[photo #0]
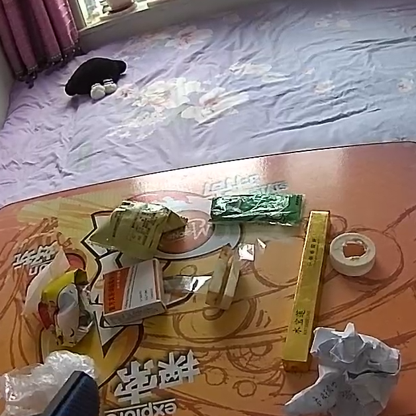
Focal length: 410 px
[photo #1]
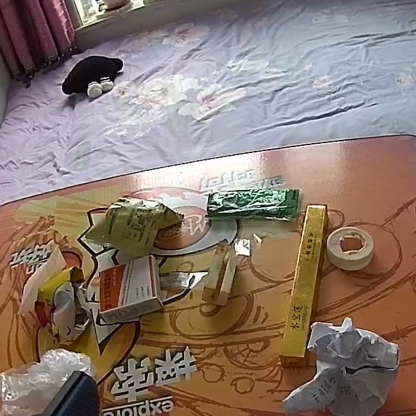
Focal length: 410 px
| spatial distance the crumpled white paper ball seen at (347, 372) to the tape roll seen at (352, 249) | 13.7 centimetres |
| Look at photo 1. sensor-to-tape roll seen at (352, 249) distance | 34.3 centimetres |
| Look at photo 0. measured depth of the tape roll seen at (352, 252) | 34.6 centimetres |
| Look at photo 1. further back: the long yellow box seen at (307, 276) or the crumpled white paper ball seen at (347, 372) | The long yellow box |
